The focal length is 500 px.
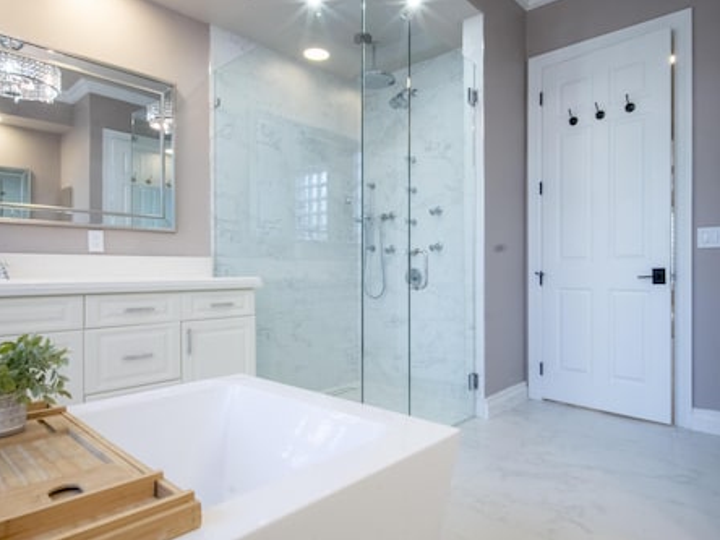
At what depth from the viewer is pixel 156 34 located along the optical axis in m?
2.80

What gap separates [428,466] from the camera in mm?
878

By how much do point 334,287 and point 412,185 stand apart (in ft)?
2.94

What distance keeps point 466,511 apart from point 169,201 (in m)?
2.19

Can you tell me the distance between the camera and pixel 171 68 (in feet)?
9.40

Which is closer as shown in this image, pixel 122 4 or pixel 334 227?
pixel 122 4

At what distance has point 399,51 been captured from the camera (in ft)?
10.1

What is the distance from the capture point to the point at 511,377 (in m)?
3.41

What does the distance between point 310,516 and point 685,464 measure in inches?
95.9

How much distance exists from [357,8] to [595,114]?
166 centimetres

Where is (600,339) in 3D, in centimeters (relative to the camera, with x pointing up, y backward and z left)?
(-45, -322, -156)

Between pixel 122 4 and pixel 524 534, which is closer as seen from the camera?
pixel 524 534

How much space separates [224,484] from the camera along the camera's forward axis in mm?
1204

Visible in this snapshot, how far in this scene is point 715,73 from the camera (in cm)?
280

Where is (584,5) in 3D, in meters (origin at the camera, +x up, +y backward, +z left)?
(1.76, -3.30, -1.50)

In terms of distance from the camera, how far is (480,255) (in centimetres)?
315

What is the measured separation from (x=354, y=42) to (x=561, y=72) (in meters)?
1.43

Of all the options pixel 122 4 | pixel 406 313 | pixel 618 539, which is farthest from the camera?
pixel 406 313

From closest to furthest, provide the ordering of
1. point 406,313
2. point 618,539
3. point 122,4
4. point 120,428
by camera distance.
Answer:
point 120,428, point 618,539, point 122,4, point 406,313

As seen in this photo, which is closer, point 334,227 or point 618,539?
point 618,539

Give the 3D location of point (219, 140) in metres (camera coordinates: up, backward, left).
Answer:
(0.81, -3.09, 0.87)

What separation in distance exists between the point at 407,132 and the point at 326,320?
4.51ft

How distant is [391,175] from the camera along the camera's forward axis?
3207 millimetres
